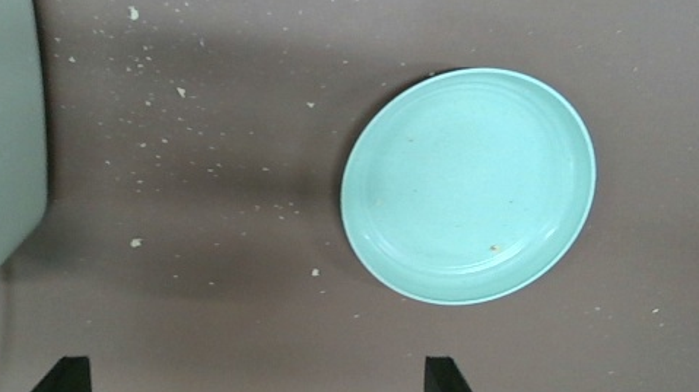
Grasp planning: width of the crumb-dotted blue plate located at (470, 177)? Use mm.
Roughly 203 mm.

